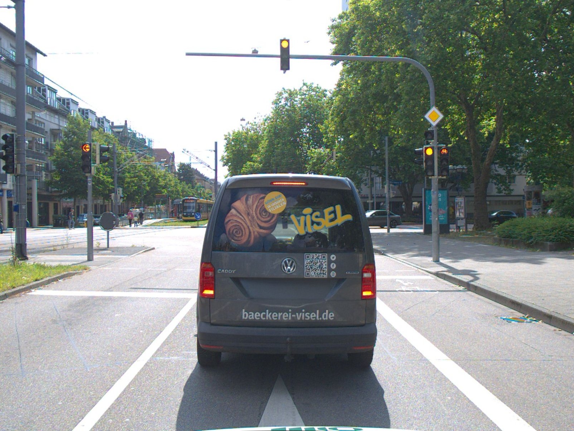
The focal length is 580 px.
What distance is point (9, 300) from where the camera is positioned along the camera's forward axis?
9354mm

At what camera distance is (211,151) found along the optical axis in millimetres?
57858

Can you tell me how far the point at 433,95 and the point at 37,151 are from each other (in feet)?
189

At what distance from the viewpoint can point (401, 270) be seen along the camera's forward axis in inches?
577

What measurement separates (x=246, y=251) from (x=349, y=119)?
1262 inches

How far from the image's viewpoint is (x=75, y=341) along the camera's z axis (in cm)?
665

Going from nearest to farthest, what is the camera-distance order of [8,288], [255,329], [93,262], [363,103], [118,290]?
[255,329]
[8,288]
[118,290]
[93,262]
[363,103]

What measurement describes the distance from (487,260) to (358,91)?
64.9 feet

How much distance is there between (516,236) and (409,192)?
56.6 meters

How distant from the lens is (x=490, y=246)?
2058cm

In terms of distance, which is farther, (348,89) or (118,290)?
(348,89)

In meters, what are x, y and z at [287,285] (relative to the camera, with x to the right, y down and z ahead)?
(0.00, 0.58, 5.03)

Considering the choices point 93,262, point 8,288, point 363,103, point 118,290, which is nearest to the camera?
point 8,288

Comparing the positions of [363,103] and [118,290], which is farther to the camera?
[363,103]

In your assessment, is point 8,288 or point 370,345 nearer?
point 370,345

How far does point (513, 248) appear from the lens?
19.7m

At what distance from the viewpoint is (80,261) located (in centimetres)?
1635

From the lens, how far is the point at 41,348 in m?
6.33

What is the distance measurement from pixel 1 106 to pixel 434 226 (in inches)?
1776

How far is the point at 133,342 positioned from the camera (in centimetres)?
673

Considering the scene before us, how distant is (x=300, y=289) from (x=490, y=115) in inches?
1464

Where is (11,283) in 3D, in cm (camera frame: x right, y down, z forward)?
(-483, 113, 1015)

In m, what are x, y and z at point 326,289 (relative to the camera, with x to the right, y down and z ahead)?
(0.34, 0.61, 5.00)
